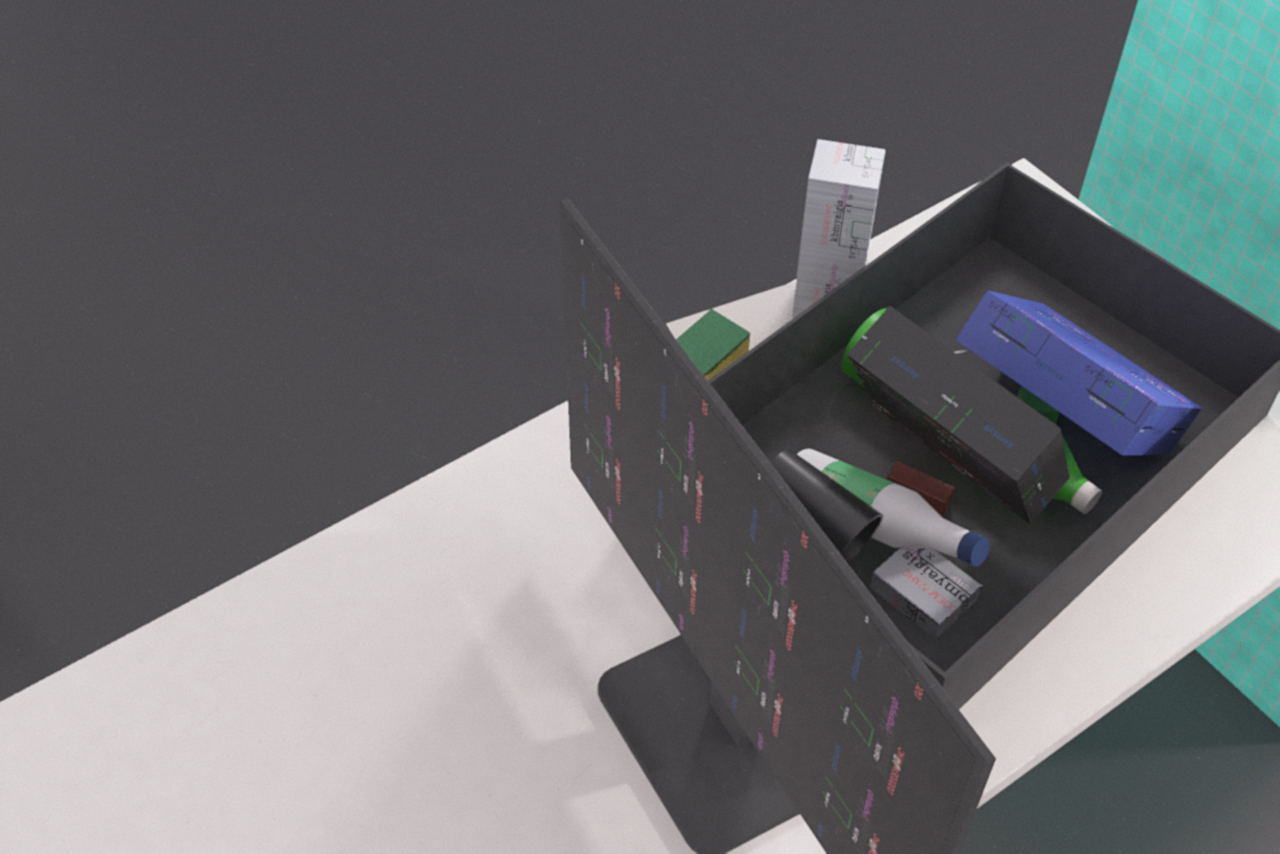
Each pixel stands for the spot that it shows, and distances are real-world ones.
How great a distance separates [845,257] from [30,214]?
1.985 m

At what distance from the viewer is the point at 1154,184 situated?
6.953 feet

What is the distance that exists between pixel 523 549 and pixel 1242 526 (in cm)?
76.8

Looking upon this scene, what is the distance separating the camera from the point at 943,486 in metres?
1.673

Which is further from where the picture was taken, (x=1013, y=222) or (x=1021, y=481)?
(x=1013, y=222)

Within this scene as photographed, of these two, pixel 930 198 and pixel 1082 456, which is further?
pixel 930 198

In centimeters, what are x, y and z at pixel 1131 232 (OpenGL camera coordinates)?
(68.6, 27.2, -219.8)

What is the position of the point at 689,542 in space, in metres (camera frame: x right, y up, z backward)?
(0.043, -0.101, -1.371)

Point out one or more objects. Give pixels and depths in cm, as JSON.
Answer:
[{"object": "box", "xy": [925, 588], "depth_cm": 159.4}]

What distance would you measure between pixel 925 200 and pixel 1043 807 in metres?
1.320

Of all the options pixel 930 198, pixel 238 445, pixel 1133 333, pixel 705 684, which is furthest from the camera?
pixel 930 198

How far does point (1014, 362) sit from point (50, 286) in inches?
80.19

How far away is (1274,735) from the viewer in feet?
7.924

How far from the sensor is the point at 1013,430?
4.828ft

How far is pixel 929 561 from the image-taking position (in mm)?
1615

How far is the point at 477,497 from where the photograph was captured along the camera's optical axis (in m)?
1.702

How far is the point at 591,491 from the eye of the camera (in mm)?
1587

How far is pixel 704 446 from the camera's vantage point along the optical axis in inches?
49.14
